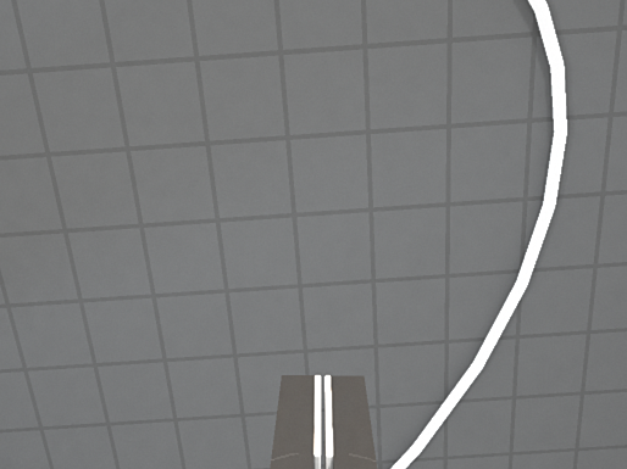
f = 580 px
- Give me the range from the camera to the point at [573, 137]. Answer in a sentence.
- It's roughly 29.1 centimetres from the lens.
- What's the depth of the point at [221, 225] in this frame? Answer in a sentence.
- I'd estimate 30.2 centimetres.
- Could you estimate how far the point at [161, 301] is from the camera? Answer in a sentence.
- I'd estimate 31.5 centimetres.
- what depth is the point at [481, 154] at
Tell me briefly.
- 29.3 centimetres or so.
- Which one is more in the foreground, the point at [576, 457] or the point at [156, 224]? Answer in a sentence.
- The point at [156, 224] sits closer.
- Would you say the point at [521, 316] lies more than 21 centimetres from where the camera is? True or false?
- True.
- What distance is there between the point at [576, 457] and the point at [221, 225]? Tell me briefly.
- Approximately 25.7 centimetres.
